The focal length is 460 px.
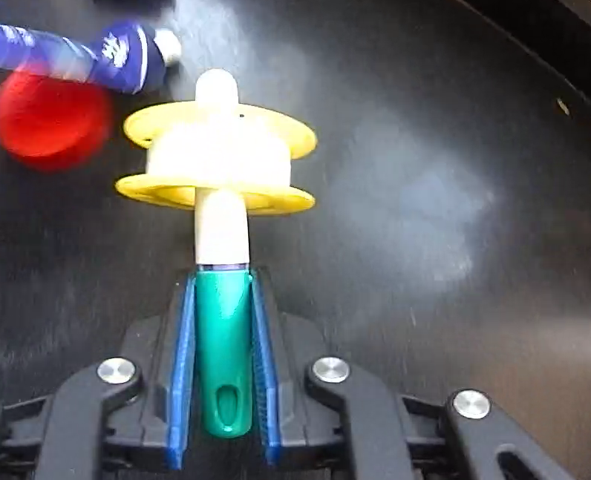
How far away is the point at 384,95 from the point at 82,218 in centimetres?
13.8

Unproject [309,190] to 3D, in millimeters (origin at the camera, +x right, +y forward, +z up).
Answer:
(6, 180, 19)

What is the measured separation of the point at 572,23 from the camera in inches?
6.80

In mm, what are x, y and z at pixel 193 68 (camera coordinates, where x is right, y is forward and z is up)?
(-44, 185, 74)

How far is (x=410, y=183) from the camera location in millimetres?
184

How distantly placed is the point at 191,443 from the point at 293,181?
0.361 feet

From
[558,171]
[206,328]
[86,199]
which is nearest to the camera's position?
[206,328]

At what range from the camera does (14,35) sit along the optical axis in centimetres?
10.8

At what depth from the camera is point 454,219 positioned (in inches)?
7.21

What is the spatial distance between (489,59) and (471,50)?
1.1 cm

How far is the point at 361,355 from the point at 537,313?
0.082 metres

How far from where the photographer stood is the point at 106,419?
6.9 cm

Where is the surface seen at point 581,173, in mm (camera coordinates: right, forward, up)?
(144, 193, 27)

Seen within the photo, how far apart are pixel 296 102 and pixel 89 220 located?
9.9cm

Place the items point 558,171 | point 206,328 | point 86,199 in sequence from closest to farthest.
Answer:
point 206,328, point 86,199, point 558,171

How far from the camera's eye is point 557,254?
185 millimetres

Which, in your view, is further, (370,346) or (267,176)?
(370,346)

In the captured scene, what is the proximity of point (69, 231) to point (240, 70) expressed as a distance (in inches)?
3.94

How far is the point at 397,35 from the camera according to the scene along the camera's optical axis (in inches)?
7.72

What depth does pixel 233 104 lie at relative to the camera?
12.3cm

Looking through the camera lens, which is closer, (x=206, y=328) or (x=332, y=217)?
(x=206, y=328)

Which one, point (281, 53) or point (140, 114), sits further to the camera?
point (281, 53)

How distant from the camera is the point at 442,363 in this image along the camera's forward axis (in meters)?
0.173
